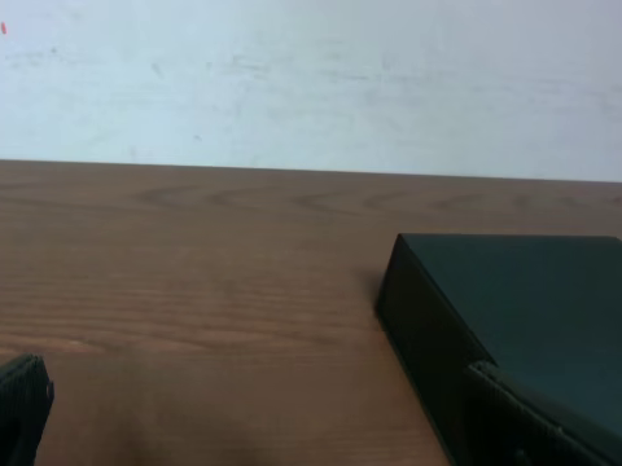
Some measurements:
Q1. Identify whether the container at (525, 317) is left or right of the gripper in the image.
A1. Right

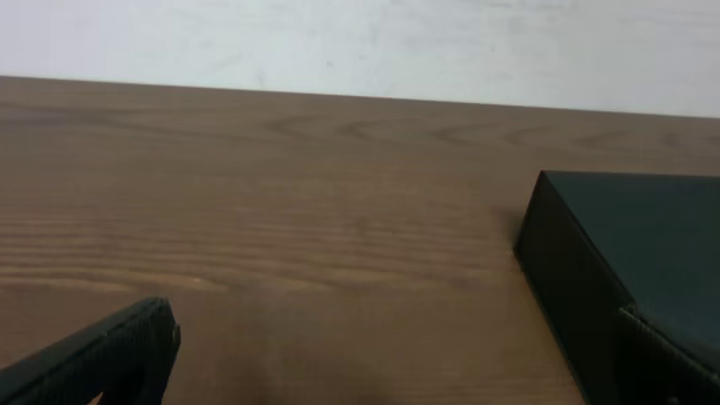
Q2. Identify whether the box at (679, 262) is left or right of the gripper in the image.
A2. Right

